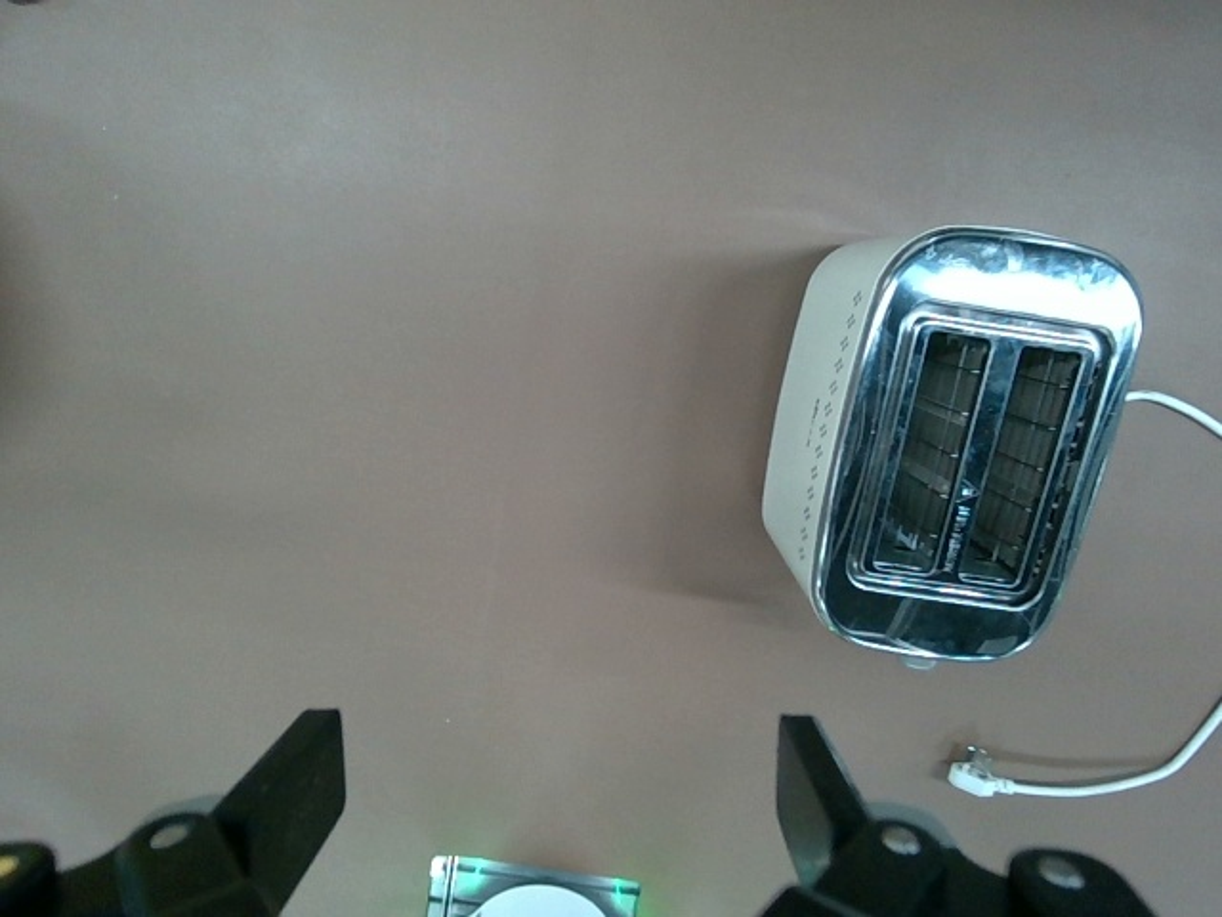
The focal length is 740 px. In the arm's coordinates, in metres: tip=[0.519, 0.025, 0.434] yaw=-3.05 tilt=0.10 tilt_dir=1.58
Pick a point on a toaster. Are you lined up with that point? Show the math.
Toaster: pixel (961, 367)
Spot straight below the gripper: (600, 421)
Error right in the image ≈ 0.211 m
Error up in the image ≈ 0.054 m
Image right, in the arm's axes = (cos(yaw), sin(yaw)) = (cos(-3.05), sin(-3.05)) = (-0.996, -0.091)
Image up, in the arm's axes = (-sin(yaw), cos(yaw)) = (0.091, -0.996)
Move = error right · image right + error up · image up = 0.211 · (-0.996, -0.091) + 0.054 · (0.091, -0.996) = (-0.205, -0.073) m
Goal = tip + move = (0.519, 0.025) + (-0.205, -0.073) = (0.314, -0.048) m
Distance to move = √((-0.205)² + (-0.073)²) = 0.218 m
Lined up (within 0.02 m)? 0.218 ≥ 0.02, so no
